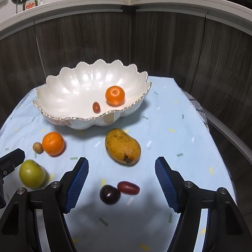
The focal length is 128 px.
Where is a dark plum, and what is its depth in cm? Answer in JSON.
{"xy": [109, 194], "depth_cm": 15.1}
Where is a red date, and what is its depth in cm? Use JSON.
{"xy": [128, 187], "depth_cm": 16.3}
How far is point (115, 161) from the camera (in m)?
0.21
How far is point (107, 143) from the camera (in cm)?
20.6
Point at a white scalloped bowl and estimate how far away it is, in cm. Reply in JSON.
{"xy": [53, 117], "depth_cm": 20.0}
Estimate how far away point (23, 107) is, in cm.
31.4
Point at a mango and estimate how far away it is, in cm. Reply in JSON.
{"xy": [123, 146], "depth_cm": 19.1}
